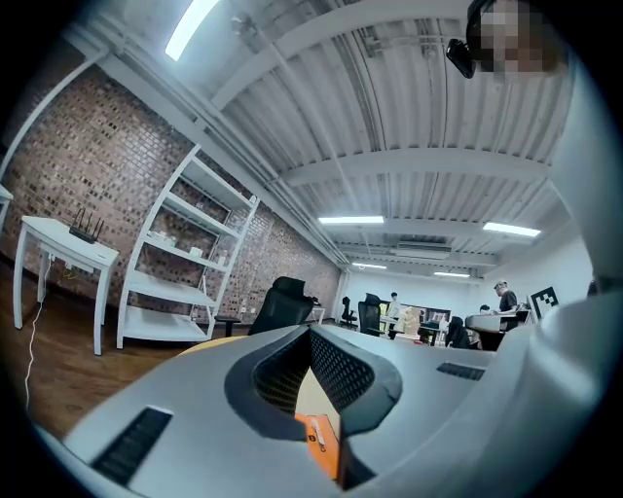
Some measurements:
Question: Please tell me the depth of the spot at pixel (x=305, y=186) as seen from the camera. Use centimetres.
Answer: Relative to the camera, the spot at pixel (x=305, y=186) sits at a depth of 270.2 centimetres.

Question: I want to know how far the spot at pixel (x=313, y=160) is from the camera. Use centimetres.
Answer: The estimated depth of the spot at pixel (x=313, y=160) from the camera is 205.1 centimetres.

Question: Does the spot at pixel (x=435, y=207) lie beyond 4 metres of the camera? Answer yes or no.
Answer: No

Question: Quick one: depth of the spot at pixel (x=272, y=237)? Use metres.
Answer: The spot at pixel (x=272, y=237) lies at roughly 2.773 metres from the camera.

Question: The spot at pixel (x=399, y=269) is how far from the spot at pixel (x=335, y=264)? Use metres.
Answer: The Euclidean distance from the spot at pixel (x=335, y=264) to the spot at pixel (x=399, y=269) measures 2.296 metres.

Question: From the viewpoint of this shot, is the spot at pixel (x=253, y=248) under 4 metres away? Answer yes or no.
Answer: Yes

